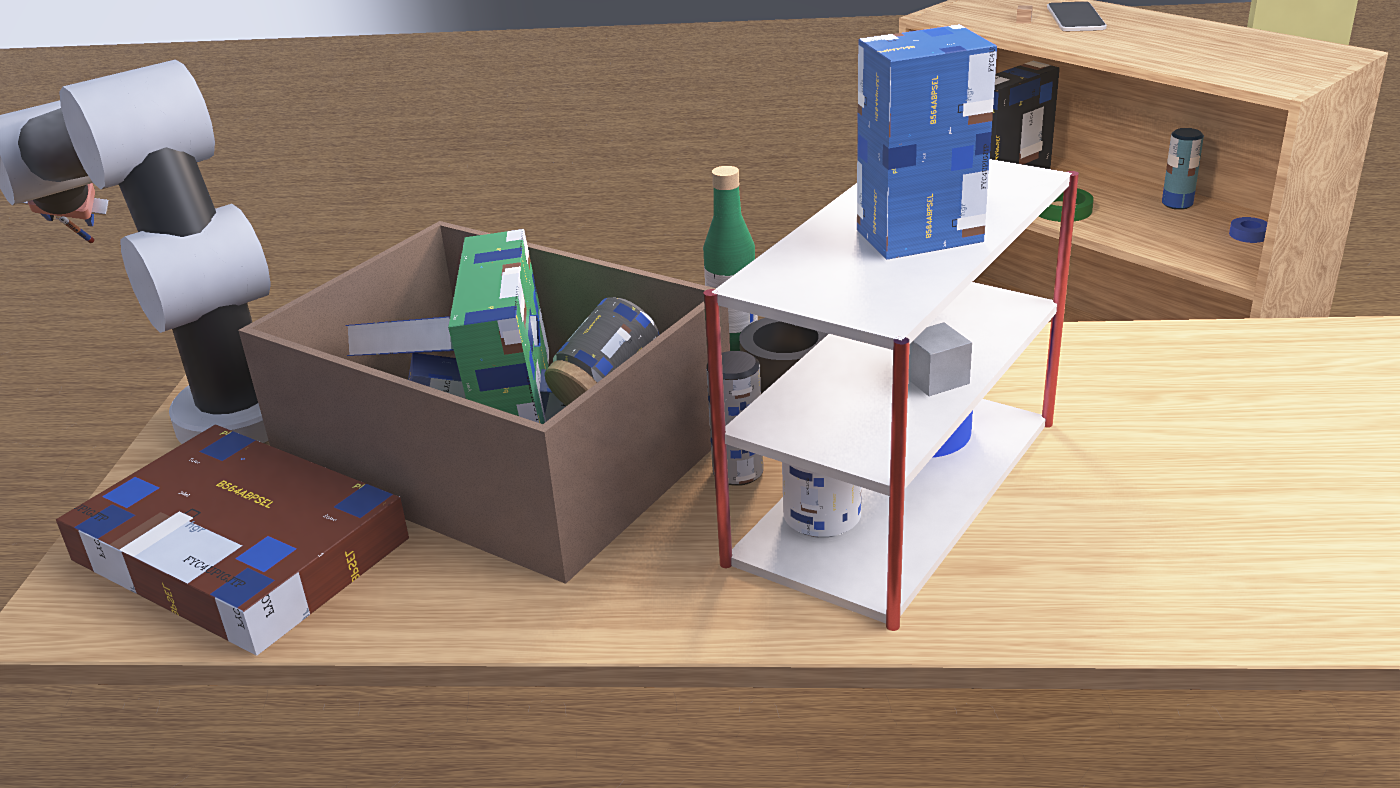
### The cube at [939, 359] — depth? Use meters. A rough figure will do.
1.2 m

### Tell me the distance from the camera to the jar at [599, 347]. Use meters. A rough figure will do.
1.3 m

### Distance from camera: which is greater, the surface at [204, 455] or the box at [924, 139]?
the surface at [204, 455]

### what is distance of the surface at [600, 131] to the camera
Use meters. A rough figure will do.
4.6 m

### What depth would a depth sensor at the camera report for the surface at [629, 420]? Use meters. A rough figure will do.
1.2 m

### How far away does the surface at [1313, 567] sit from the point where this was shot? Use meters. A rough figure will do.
1.2 m

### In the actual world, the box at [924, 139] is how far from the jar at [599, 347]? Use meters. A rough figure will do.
0.4 m

